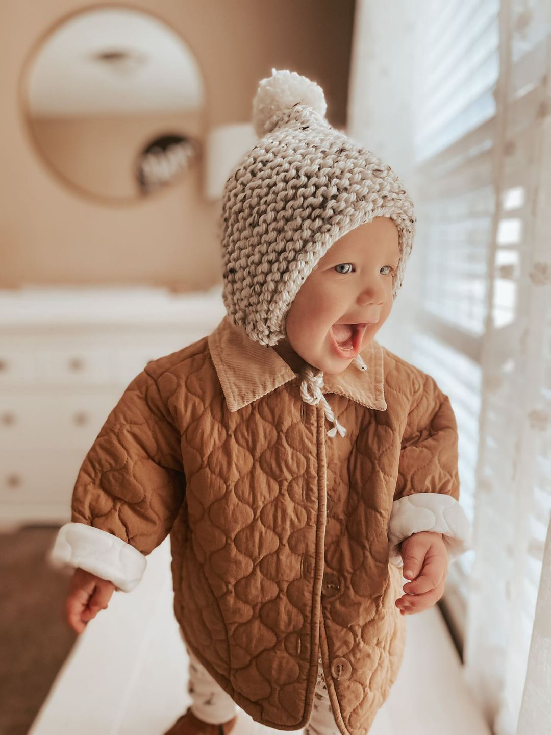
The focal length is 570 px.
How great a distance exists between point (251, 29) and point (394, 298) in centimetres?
198

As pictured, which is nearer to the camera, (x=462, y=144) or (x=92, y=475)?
(x=92, y=475)

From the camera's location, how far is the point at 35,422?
1873 mm

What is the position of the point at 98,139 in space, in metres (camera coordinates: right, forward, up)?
(-0.68, 2.21, 0.88)

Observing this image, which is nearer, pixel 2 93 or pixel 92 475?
pixel 92 475

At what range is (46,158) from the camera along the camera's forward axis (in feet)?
7.34

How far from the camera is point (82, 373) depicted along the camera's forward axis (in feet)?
5.99

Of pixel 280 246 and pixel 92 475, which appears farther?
pixel 92 475

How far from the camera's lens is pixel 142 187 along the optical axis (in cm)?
225

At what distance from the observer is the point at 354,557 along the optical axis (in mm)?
627

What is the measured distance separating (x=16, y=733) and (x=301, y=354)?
1040 mm

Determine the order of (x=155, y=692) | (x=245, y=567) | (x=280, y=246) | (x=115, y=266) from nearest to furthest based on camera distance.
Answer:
1. (x=280, y=246)
2. (x=245, y=567)
3. (x=155, y=692)
4. (x=115, y=266)

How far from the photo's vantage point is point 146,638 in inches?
40.3

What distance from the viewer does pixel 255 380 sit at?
61cm

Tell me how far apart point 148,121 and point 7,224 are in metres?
0.71

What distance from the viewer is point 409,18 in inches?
53.4

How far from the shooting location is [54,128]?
2213 millimetres

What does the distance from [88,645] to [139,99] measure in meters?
1.90

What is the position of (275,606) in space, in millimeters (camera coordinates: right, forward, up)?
(0, 625, -260)

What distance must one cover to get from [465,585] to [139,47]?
83.6 inches

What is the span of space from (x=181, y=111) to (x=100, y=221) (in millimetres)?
531

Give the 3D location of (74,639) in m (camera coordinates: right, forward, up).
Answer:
(-0.49, 1.41, -0.67)

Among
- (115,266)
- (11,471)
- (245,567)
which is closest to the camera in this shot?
(245,567)
